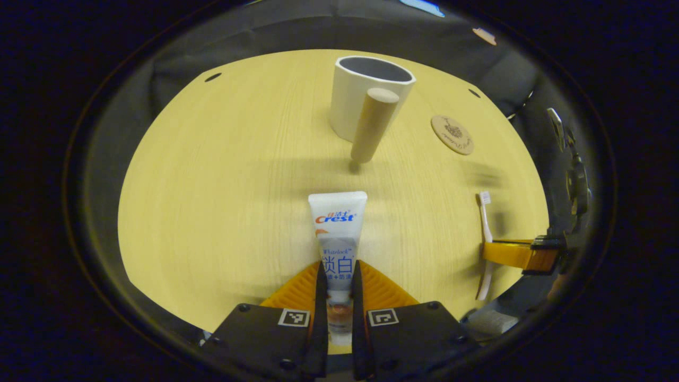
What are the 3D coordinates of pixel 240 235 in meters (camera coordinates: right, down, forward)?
(-0.099, 0.045, 0.144)

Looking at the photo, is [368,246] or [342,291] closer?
[342,291]

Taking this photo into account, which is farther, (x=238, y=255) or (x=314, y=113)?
(x=314, y=113)

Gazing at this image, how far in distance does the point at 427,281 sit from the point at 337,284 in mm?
105

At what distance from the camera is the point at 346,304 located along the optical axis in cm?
10.9

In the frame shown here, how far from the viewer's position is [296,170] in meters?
0.176

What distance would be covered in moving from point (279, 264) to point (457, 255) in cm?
20.1

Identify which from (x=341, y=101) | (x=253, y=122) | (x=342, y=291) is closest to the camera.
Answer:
(x=342, y=291)

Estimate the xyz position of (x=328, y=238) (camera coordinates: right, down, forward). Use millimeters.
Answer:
(-9, 40, 136)

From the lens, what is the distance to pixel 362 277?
0.117 m

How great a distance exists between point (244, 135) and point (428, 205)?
25.3cm

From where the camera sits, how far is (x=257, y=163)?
0.174m

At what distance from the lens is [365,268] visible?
129 mm

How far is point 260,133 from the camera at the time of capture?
7.49 inches

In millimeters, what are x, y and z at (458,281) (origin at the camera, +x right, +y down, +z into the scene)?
(149, 121, 146)

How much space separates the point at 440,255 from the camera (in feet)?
0.516

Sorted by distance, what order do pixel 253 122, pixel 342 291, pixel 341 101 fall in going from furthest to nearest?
pixel 253 122, pixel 341 101, pixel 342 291

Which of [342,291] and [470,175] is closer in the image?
[342,291]

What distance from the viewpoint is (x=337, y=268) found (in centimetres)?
12.4

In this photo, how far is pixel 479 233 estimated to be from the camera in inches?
6.76

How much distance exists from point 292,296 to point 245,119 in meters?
0.254

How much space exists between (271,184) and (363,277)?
133 millimetres

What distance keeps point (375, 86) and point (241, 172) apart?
169 millimetres
